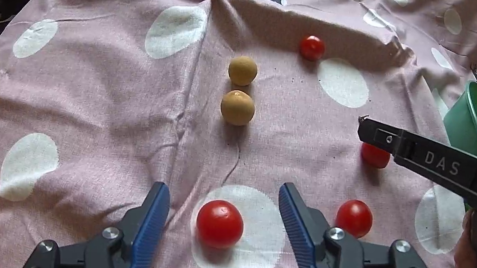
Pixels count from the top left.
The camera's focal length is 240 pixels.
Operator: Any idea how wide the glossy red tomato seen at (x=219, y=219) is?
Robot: 0.027 m
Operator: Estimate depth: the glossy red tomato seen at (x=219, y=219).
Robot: 0.125 m
